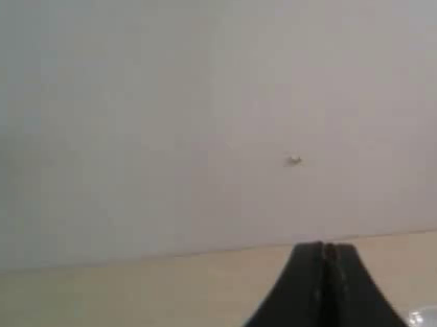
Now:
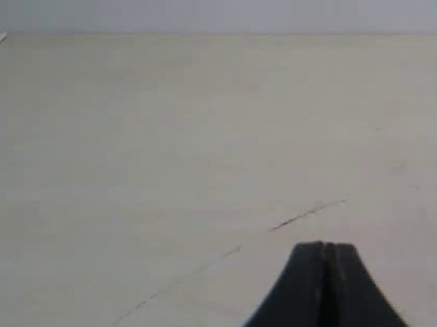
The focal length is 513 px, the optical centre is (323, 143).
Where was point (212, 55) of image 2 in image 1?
[95, 292]
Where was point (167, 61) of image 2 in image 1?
[43, 305]
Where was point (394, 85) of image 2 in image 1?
hidden
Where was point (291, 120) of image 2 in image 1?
out of view
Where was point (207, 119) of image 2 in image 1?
out of view
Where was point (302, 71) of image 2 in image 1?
[192, 299]
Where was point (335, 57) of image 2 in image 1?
[225, 279]
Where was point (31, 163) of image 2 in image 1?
out of view
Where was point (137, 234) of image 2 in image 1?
out of view
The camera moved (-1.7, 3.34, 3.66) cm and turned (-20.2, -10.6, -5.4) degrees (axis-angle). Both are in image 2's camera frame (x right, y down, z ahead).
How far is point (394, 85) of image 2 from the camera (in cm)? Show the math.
Match in image 1: hidden, so can't triangulate
Estimated depth ≈ 56.6 cm
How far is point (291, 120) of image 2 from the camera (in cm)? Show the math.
Match in image 1: out of view, so can't triangulate
Estimated depth ≈ 49.7 cm
